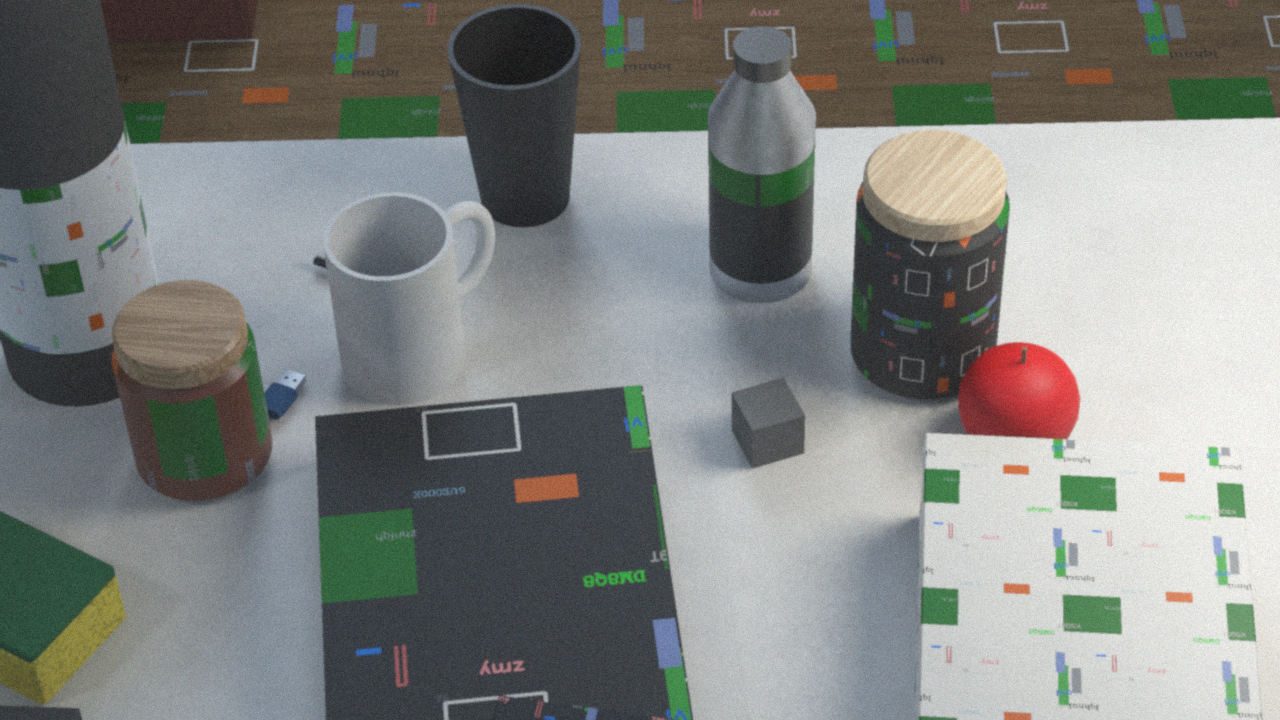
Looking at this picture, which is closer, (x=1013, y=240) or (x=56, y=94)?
(x=56, y=94)

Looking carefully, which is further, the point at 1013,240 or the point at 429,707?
the point at 1013,240

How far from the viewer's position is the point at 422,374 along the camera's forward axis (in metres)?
1.457

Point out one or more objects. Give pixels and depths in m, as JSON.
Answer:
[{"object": "mug", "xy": [407, 311], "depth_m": 1.422}, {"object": "cube", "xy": [768, 423], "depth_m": 1.414}]

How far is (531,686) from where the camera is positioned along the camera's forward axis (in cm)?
129.5

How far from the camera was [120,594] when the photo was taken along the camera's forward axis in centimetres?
135.9

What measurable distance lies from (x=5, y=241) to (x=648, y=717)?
0.464 metres

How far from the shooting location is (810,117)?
4.753ft

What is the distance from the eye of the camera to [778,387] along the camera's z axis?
1.431m

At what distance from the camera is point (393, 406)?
1.469 meters

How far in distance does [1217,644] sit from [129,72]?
166.7 centimetres

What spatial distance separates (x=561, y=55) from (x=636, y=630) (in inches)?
14.50

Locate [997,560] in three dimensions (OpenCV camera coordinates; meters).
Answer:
(0.168, 0.094, 1.303)

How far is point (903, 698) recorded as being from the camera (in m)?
1.326

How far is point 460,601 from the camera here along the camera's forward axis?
133.2 cm

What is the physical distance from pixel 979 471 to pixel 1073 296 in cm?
20.6

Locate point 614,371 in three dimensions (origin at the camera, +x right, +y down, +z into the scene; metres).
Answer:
(-0.014, 0.006, 1.483)

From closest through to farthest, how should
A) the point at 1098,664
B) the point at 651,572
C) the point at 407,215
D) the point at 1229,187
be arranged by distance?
the point at 1098,664 < the point at 651,572 < the point at 407,215 < the point at 1229,187
